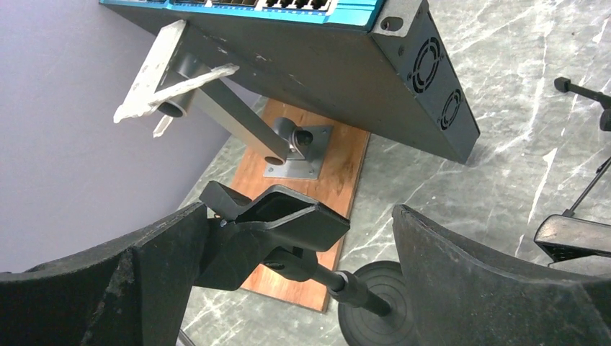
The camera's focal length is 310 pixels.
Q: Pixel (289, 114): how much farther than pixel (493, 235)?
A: 22.4 cm
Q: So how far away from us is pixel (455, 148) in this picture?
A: 33.1 cm
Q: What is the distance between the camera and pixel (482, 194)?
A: 37.0 cm
